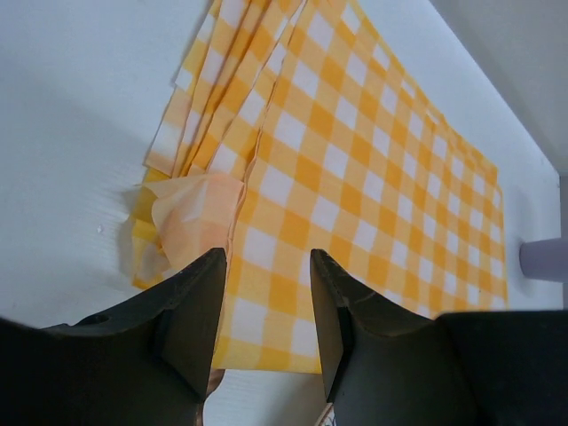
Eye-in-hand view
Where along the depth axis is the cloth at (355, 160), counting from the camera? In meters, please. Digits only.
0.318
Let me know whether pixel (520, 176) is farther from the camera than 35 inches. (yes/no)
No.
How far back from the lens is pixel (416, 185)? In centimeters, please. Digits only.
37.6
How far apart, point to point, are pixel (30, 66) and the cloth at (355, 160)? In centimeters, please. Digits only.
24.3
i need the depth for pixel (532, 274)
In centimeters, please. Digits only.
55.7
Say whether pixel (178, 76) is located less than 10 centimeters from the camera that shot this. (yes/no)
No.
